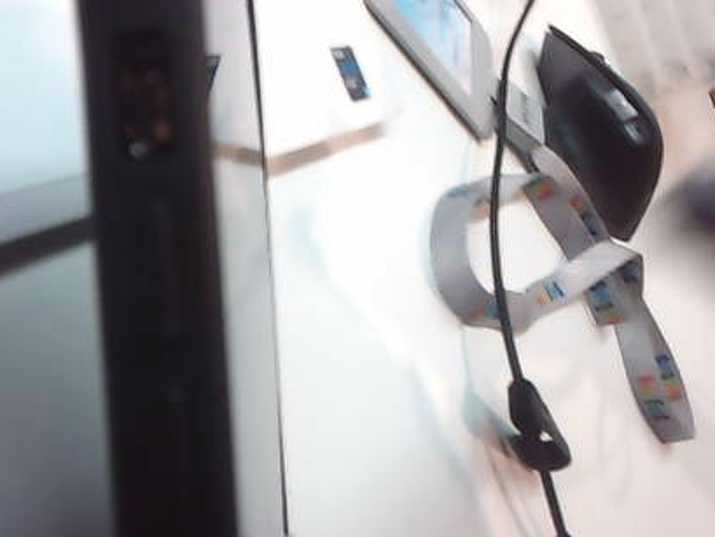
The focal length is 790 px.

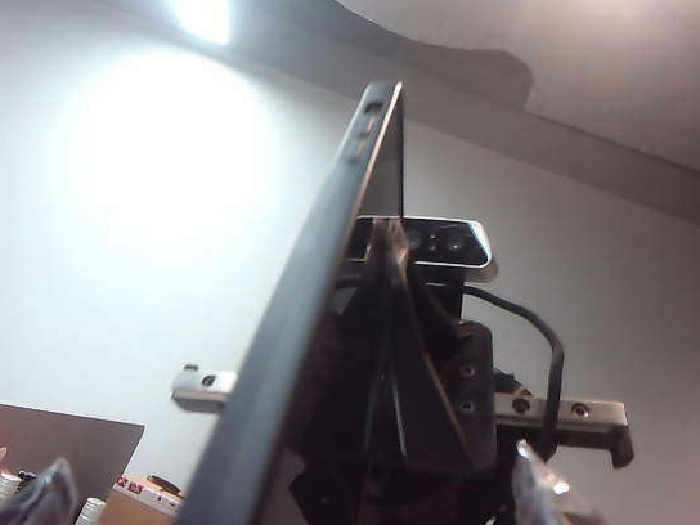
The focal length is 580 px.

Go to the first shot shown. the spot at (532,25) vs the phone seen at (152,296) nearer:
The phone seen at (152,296)
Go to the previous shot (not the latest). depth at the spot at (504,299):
266 millimetres
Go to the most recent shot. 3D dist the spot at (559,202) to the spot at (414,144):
568 millimetres
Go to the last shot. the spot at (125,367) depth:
2145 millimetres
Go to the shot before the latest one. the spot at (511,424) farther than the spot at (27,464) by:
154 millimetres
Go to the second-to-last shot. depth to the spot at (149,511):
62 millimetres
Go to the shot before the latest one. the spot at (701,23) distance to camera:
606 millimetres
